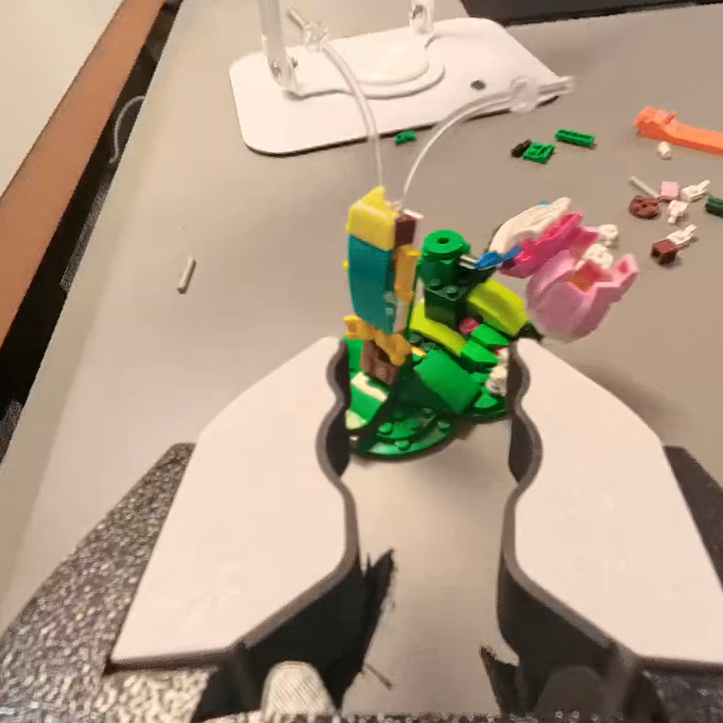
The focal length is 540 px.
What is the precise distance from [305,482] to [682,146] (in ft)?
1.135

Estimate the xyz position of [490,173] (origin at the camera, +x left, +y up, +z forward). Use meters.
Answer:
(-0.081, 0.112, 0.325)

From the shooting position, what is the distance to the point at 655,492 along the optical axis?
7.8 cm

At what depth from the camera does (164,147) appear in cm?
39.1

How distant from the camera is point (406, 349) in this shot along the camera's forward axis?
0.189 meters

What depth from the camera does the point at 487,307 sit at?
8.37 inches

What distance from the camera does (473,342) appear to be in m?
0.215

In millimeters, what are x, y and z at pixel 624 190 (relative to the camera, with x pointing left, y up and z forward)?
(-152, 96, 296)

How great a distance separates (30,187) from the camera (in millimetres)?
291

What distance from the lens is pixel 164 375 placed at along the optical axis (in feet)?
0.821

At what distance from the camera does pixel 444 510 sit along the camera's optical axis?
187 millimetres

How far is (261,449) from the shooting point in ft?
0.307

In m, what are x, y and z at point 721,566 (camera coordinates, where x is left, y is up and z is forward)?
(-0.049, -0.028, 0.066)
